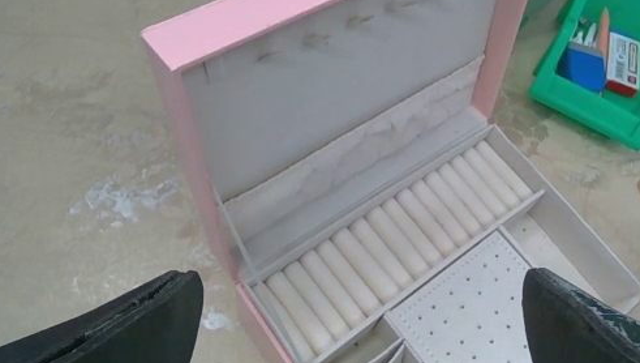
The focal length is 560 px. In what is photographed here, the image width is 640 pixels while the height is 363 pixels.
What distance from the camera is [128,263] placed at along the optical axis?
427 mm

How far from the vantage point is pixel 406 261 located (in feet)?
1.230

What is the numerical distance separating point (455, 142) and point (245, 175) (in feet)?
0.569

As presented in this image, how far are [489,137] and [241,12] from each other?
254 mm

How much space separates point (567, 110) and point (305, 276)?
306 millimetres

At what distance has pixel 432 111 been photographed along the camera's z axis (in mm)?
390

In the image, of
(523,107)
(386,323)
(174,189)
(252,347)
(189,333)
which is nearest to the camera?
(189,333)

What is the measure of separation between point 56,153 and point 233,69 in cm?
26.7

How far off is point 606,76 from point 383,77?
336 mm

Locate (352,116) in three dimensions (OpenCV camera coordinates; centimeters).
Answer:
(2.1, -3.9, 34.1)

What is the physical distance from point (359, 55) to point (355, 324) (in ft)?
0.540

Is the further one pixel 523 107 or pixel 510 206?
pixel 523 107

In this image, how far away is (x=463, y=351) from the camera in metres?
0.343

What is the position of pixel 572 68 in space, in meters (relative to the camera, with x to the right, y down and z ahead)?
(0.248, -0.111, 0.523)

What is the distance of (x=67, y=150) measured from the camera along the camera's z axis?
0.464 metres

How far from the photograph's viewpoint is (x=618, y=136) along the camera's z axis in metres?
0.493

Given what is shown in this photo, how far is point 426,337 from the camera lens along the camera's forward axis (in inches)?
13.60

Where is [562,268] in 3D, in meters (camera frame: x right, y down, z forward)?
(0.186, 0.067, 0.410)

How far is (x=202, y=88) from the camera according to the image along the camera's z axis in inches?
9.81

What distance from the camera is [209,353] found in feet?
1.318

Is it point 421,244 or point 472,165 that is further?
point 472,165

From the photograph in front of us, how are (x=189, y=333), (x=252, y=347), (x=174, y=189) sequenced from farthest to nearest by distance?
(x=174, y=189) > (x=252, y=347) > (x=189, y=333)

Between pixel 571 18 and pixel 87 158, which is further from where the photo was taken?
pixel 571 18
